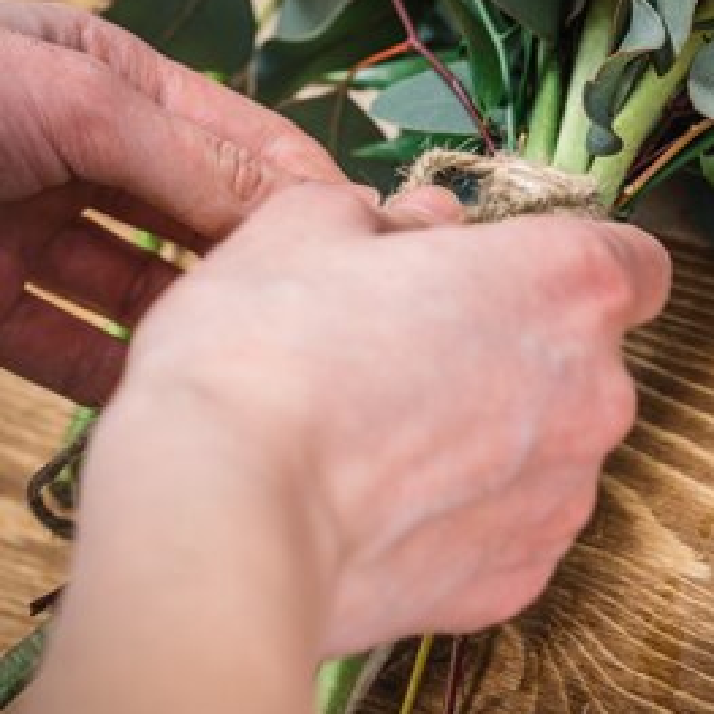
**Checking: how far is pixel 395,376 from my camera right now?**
Approximately 40.5 cm

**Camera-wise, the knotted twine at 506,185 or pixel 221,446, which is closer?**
Pixel 221,446

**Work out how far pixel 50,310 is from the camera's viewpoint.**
Approximately 52.6 cm

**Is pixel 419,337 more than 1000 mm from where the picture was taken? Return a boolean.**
False

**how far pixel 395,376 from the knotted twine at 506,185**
Approximately 9.3 cm

